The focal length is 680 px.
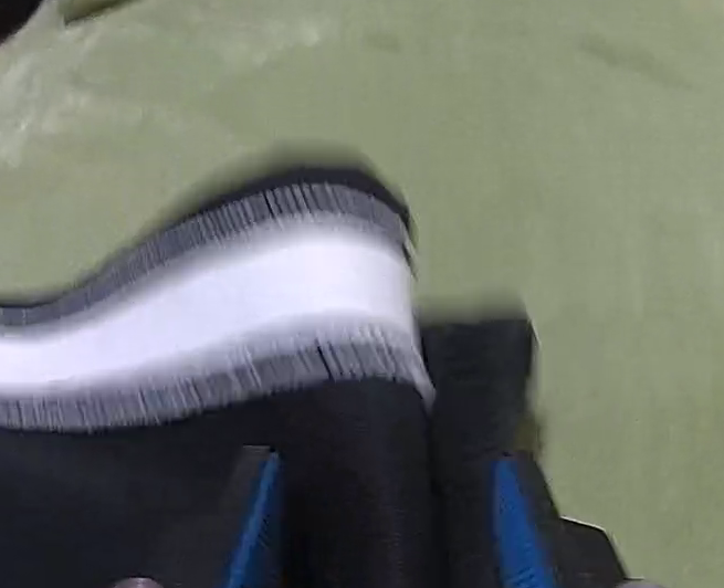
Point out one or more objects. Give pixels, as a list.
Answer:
- bunched waistband (474,359)

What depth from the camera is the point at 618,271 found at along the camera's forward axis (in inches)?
9.07

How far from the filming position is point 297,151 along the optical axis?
342 millimetres

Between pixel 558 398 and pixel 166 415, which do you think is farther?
pixel 558 398

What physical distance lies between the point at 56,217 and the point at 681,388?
1.121 ft

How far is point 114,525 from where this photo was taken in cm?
15.5

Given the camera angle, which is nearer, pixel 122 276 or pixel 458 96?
pixel 122 276

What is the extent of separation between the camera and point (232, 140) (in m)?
0.37

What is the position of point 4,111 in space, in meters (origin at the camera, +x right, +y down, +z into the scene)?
(-0.341, -0.173, 0.568)

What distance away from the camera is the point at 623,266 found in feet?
0.76

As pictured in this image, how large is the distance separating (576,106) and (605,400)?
16.4 centimetres

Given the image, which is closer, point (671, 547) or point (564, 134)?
point (671, 547)

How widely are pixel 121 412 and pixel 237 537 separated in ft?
0.32

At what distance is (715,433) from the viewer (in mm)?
178

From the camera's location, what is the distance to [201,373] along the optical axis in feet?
0.55

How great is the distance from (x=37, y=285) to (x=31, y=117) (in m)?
0.26

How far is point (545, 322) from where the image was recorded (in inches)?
8.85

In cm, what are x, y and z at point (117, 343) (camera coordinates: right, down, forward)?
(-7.1, 1.4, 18.9)
